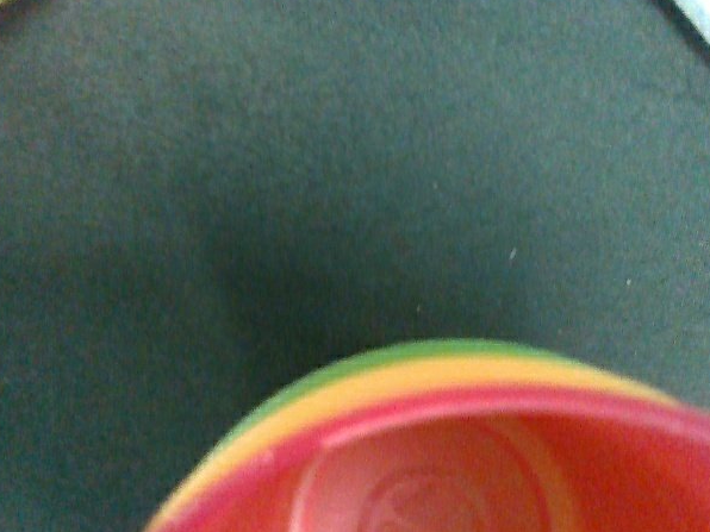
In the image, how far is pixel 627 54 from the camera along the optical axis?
0.17m

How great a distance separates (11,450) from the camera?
0.551 feet

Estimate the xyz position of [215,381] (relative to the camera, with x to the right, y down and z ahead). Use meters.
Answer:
(-0.032, 0.027, 0.168)

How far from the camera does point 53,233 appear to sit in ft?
0.55

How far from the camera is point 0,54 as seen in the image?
0.548 feet

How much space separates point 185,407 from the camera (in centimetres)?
16.8

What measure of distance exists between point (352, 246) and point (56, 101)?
0.248 ft

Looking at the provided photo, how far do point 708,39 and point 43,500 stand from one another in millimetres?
184

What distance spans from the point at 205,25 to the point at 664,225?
0.11 meters

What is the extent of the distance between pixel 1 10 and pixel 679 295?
0.552 ft

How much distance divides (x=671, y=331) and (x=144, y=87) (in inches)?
5.23

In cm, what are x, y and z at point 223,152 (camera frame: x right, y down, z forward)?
(-3.0, -2.6, 16.7)

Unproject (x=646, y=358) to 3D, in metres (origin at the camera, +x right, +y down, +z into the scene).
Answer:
(0.067, 0.021, 0.168)

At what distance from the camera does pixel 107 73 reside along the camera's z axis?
6.58 inches

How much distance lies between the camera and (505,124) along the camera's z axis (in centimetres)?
16.7

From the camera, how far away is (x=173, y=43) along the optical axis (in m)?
0.17

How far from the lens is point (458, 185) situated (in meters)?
0.17

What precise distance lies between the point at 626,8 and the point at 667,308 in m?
0.07
